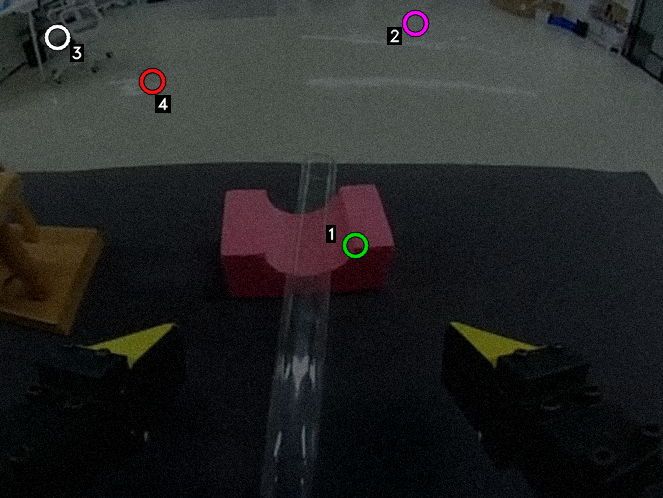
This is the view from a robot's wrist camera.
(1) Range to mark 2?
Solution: 10 ft
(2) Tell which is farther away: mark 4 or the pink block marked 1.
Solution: Mark 4
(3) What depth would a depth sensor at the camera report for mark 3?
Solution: 6 ft
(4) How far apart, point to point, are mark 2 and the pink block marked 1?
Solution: 13 ft
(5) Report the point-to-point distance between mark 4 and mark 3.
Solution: 3 ft
